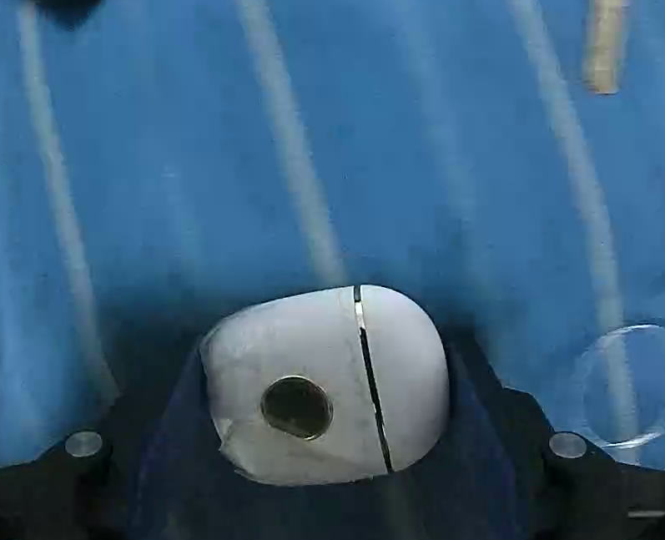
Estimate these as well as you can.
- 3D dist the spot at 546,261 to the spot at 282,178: 7 centimeters.
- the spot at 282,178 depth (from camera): 12 centimeters.
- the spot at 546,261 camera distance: 12 centimeters.
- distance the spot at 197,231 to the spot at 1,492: 8 centimeters.
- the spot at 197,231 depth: 13 centimeters.
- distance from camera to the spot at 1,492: 7 centimeters.
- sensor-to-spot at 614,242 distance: 12 centimeters.
